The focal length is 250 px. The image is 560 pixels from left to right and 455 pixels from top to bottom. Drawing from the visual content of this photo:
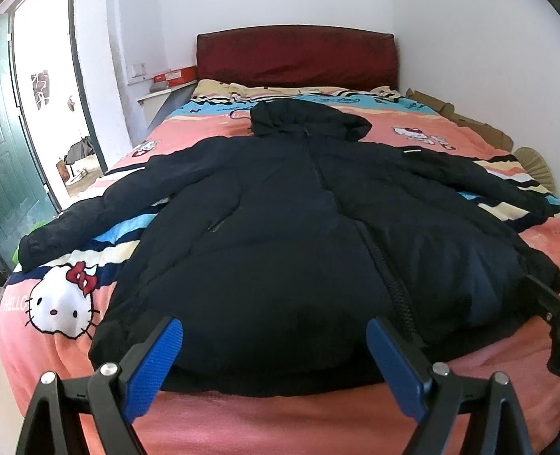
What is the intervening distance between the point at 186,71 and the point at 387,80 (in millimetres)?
1439

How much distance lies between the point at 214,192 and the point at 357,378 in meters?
0.316

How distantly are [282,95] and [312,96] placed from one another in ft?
0.628

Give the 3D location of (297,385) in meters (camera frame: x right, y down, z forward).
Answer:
(0.013, 0.106, 0.141)

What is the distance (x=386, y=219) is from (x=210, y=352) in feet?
0.705

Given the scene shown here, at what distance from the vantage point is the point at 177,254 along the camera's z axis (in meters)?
0.229

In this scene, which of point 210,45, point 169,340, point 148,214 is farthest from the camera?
point 210,45

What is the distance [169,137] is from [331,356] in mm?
907

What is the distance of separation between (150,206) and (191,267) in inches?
11.17

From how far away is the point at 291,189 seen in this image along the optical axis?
1.246 feet

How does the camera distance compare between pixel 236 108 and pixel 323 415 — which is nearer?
pixel 323 415

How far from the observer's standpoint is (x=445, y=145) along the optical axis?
0.730 meters

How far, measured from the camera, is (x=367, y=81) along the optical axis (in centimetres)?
150.2

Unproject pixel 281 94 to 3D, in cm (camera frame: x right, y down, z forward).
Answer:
(1.6, -83.2, 138.1)

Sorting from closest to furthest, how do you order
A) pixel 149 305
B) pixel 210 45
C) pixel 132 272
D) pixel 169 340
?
pixel 169 340, pixel 149 305, pixel 132 272, pixel 210 45

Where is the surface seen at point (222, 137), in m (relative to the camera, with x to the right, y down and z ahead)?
(-0.133, -0.213, 0.543)

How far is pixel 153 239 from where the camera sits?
26.9 cm

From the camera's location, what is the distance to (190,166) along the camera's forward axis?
0.449 meters

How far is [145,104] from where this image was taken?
125.8 cm

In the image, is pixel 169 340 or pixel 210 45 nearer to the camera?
pixel 169 340

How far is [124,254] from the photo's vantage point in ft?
0.970

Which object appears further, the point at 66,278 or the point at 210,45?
the point at 210,45

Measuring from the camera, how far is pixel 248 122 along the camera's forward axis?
85.7 centimetres
